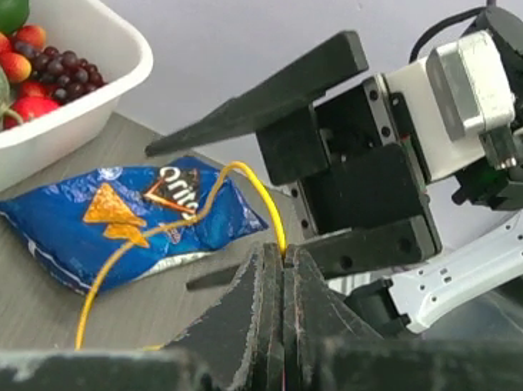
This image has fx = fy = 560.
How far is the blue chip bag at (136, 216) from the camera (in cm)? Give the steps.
Actual size ≈ 26.4 cm
Endpoints: (31, 252), (233, 185)
Size in pixels = √((233 − 31)² + (252 − 185)²) = 213 px
Distance from the camera = focal length × actual size / size in pixels = 560 × 26.4 / 213 = 69.4 cm
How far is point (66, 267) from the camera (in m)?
0.593
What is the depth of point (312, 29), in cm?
77.9
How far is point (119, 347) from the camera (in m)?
0.614
